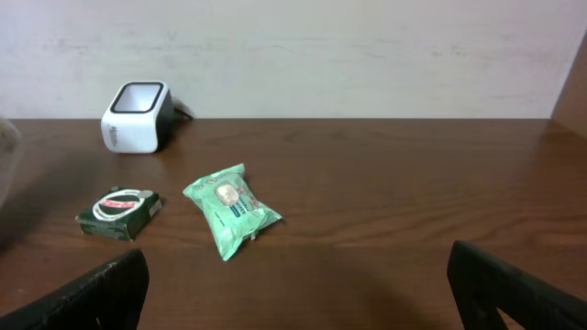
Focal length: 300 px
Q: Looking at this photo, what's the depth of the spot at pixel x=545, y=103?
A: ~0.606 meters.
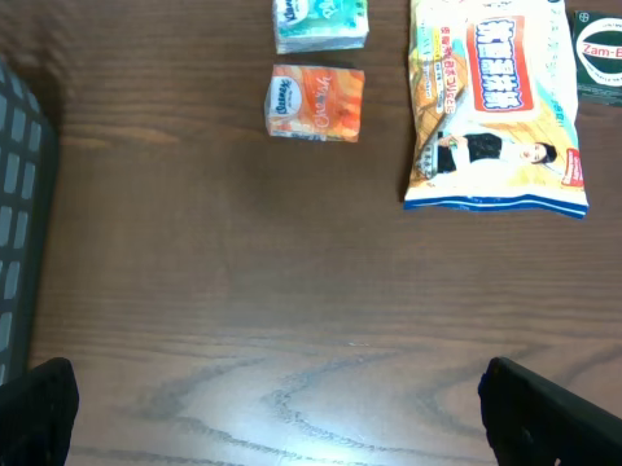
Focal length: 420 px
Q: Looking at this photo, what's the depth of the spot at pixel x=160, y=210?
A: ~0.339 meters.
